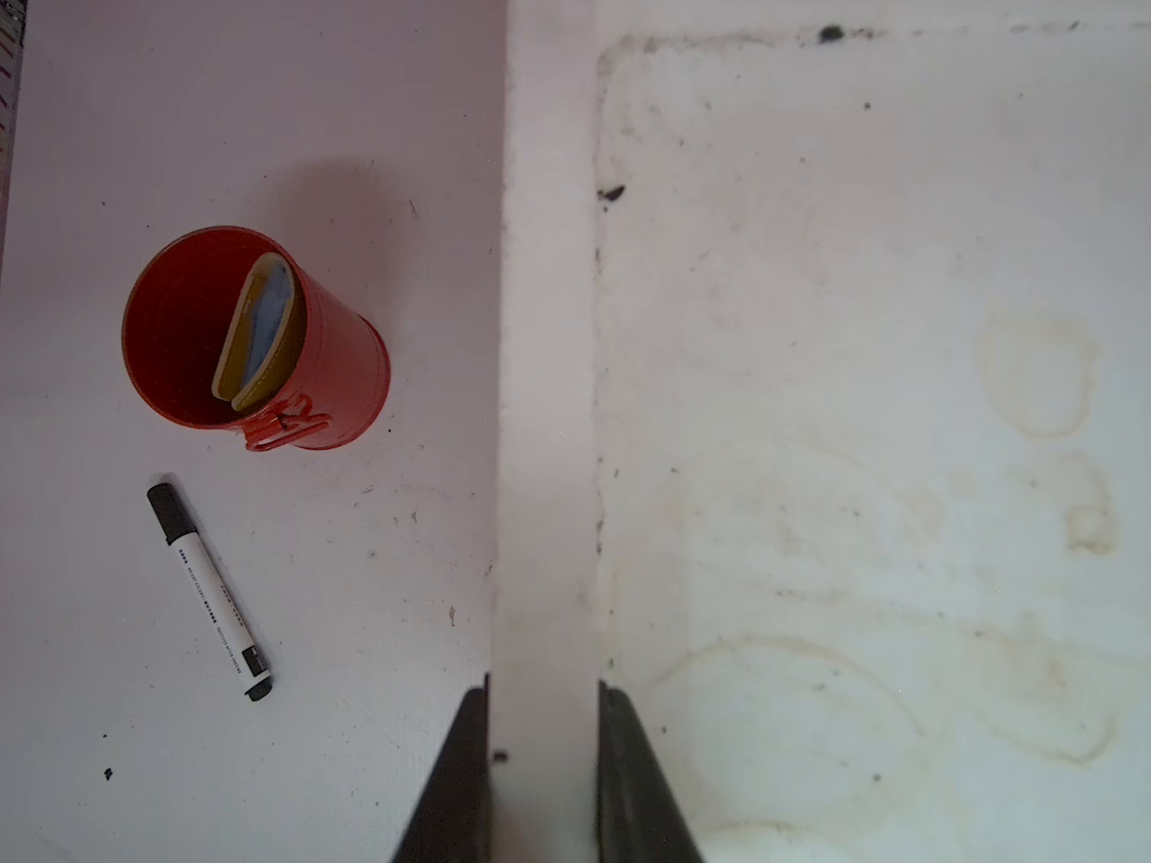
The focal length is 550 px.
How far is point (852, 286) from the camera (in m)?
0.13
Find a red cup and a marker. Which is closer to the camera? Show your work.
Red cup: pixel (325, 406), depth ≈ 29.7 cm
Marker: pixel (177, 526), depth ≈ 35.9 cm
Depths: 29.7 < 35.9
Closer to the camera: red cup
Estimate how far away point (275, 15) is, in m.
0.42
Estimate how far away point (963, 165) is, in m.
0.13
